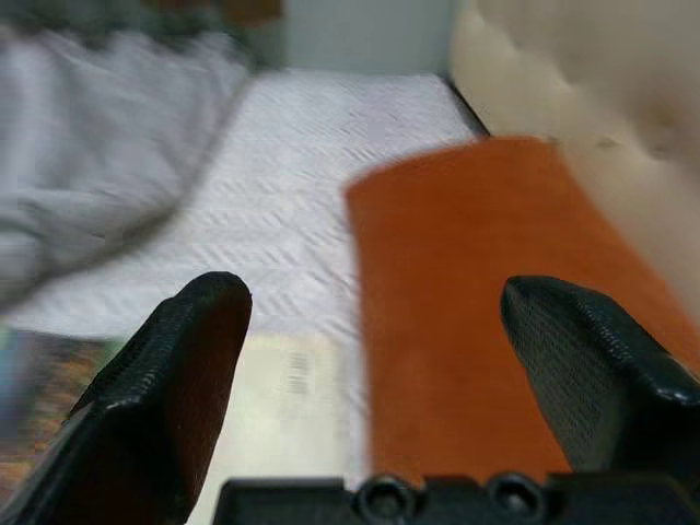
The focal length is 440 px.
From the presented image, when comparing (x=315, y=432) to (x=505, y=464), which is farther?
(x=315, y=432)

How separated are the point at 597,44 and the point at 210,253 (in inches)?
17.58

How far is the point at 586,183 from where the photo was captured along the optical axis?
425 mm

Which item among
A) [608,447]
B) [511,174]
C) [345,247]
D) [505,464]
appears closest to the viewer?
[608,447]

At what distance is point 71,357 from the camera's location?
35.5 centimetres

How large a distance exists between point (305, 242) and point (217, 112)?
13.57 inches

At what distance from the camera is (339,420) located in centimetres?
33.4

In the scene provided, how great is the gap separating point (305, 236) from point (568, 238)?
275mm

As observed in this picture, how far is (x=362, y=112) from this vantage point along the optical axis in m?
0.779

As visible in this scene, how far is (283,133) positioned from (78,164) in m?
0.290

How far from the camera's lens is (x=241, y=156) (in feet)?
2.085

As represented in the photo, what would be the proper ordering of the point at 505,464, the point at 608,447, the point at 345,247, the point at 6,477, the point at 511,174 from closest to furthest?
the point at 608,447 → the point at 505,464 → the point at 6,477 → the point at 511,174 → the point at 345,247

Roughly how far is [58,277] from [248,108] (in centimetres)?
44.9

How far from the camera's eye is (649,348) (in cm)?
6.6

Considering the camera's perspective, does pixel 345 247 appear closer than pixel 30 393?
No

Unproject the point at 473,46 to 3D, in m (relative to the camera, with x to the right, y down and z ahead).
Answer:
(0.209, -0.370, 0.758)

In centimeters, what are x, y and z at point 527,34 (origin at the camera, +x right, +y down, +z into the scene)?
(23.2, -29.9, 57.9)

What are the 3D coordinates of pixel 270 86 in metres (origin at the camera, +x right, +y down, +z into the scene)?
(-0.153, -0.328, 0.830)

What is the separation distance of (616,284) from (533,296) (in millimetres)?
246

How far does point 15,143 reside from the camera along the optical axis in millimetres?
556

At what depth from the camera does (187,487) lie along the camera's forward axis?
0.071 metres

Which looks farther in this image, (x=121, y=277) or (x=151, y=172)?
(x=151, y=172)

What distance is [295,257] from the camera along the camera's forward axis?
473mm
